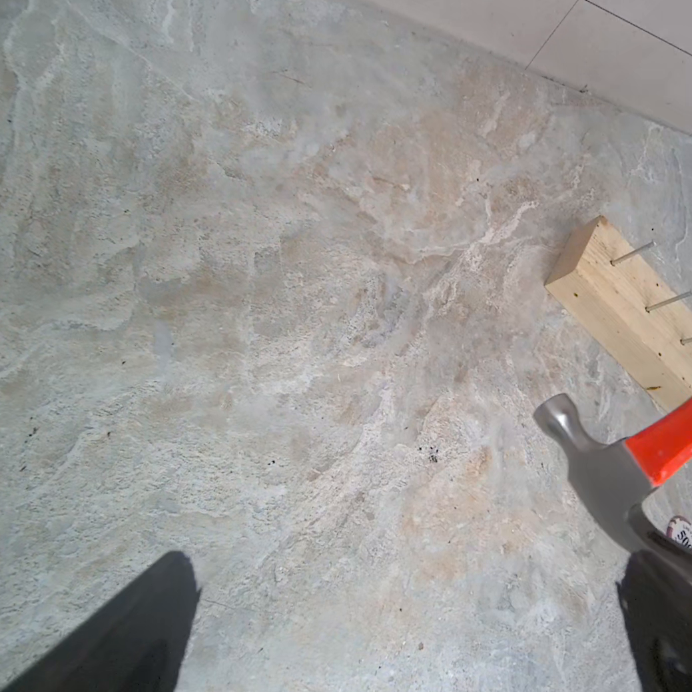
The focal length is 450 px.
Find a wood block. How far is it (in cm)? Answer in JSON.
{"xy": [604, 294], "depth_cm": 39.2}
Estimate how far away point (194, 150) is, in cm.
30.5
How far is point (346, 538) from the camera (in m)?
0.278
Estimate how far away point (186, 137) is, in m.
0.306
